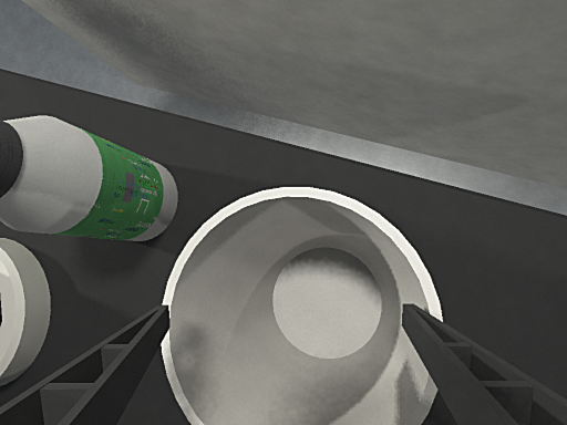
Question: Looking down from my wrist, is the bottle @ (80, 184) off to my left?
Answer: Yes

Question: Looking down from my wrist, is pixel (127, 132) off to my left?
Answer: Yes

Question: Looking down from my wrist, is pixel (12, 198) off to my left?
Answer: Yes

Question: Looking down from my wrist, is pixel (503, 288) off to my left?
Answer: No

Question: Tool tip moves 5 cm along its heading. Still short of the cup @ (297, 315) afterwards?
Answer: Yes

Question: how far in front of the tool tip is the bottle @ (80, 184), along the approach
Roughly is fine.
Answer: Something like 5 cm.

